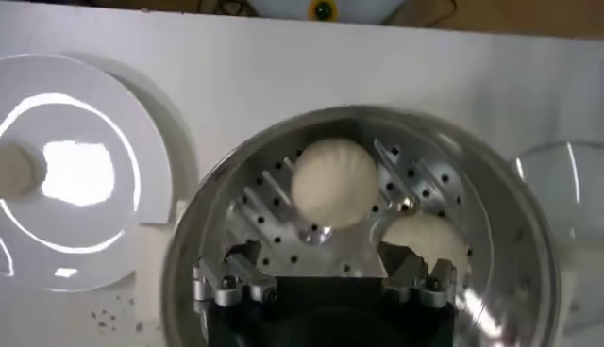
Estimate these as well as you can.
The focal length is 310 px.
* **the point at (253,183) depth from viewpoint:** 11.3 inches
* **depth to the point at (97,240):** 17.4 inches
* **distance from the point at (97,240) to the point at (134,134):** 6.7 inches
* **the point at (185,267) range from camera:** 9.9 inches
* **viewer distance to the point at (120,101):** 15.7 inches
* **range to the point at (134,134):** 16.2 inches
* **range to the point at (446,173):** 11.3 inches
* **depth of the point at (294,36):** 16.1 inches
